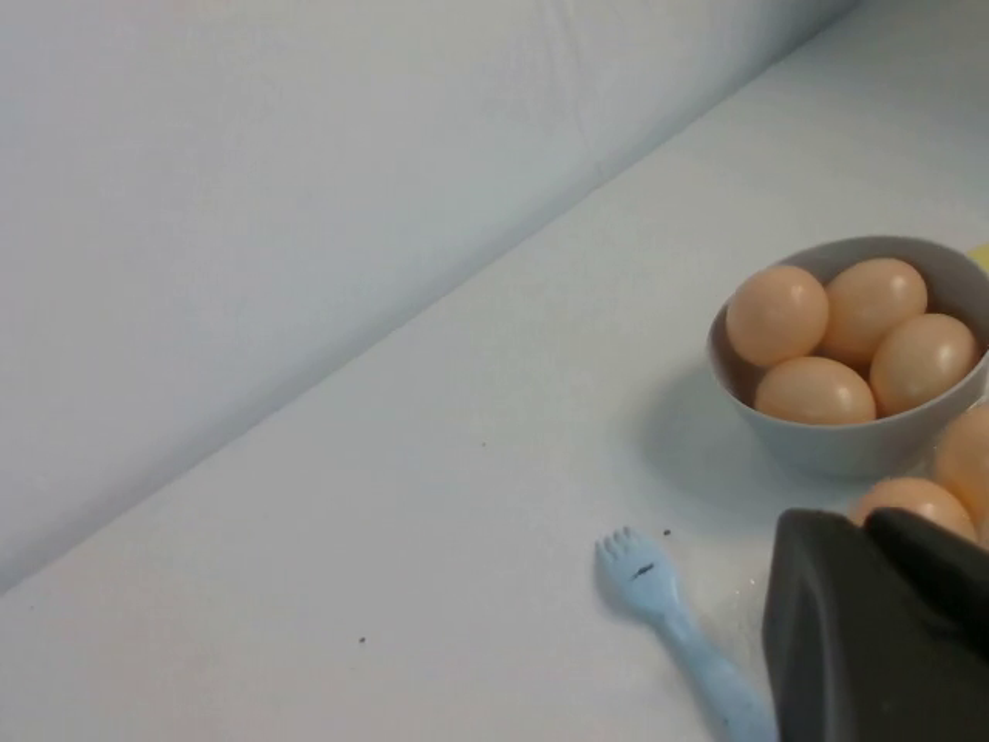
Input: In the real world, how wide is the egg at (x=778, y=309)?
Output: 1.8 in
